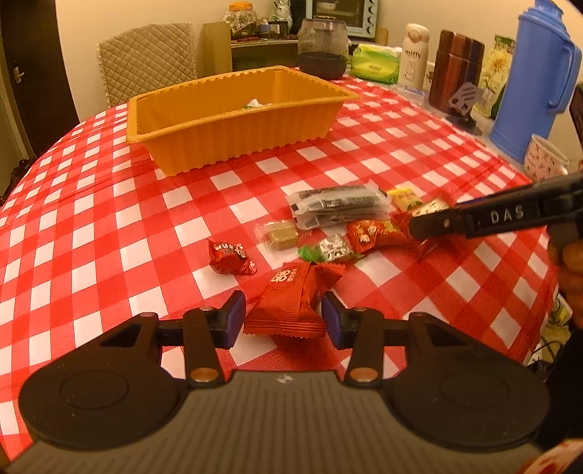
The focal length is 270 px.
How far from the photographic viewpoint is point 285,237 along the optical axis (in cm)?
20.8

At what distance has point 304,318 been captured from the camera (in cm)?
13.3

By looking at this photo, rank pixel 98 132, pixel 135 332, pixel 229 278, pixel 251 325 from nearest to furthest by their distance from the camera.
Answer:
pixel 135 332
pixel 251 325
pixel 229 278
pixel 98 132

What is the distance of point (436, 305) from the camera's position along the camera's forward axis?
17.2cm

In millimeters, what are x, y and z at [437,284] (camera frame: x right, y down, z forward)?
(119, 42, 185)

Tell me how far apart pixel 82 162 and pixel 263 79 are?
1.074 ft

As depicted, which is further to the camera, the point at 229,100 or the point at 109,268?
the point at 229,100

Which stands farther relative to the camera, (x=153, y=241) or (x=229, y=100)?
(x=229, y=100)

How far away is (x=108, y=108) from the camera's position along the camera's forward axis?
0.888 metres

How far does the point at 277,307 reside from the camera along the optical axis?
0.139 metres

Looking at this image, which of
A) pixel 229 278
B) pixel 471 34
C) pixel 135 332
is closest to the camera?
pixel 135 332

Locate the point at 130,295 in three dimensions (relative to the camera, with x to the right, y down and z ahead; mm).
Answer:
(-116, 49, 177)

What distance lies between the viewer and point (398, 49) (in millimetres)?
582

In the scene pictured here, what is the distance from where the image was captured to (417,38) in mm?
451

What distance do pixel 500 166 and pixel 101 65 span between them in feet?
4.285

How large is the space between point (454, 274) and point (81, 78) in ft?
5.074

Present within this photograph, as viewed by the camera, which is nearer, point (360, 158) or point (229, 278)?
point (229, 278)

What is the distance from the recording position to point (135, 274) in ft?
0.629

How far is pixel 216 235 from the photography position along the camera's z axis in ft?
0.730

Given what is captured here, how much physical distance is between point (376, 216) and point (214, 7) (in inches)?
55.75

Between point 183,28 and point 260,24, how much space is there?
13.56 inches

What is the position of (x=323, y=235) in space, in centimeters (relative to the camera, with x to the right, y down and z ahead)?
(3.2, 0.4, 22.2)

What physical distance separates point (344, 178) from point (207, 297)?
0.609ft
